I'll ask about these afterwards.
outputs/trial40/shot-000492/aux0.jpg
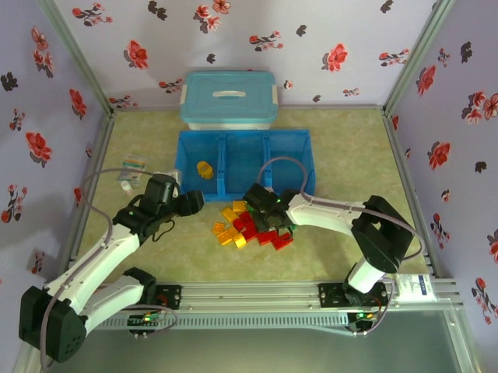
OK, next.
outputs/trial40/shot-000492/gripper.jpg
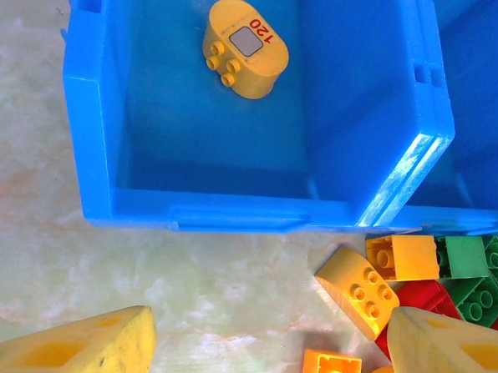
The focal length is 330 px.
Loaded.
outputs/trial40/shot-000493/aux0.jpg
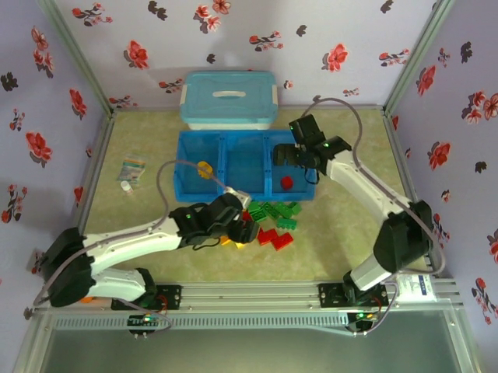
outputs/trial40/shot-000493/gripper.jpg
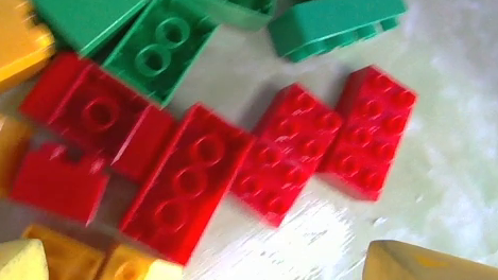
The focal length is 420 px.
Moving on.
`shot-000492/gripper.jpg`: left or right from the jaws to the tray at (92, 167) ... left
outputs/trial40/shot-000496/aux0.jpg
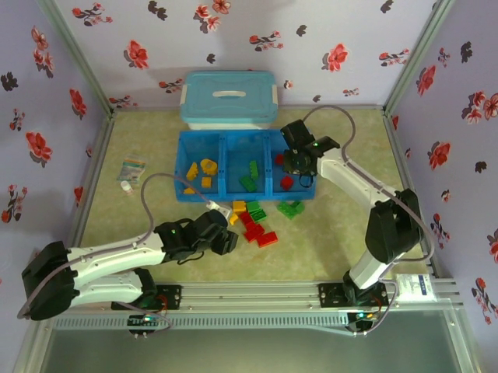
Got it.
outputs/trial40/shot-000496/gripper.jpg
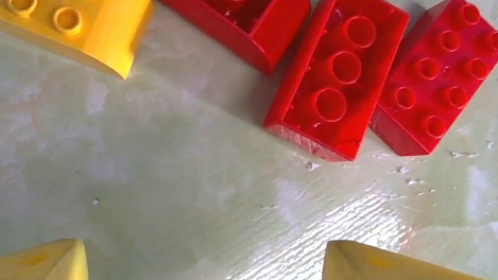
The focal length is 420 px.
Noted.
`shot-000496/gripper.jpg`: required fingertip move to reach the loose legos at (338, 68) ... right by 5.0 cm, up by 0.7 cm, forward by 7.8 cm
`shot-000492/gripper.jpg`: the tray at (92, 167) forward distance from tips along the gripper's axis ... 4.7 cm
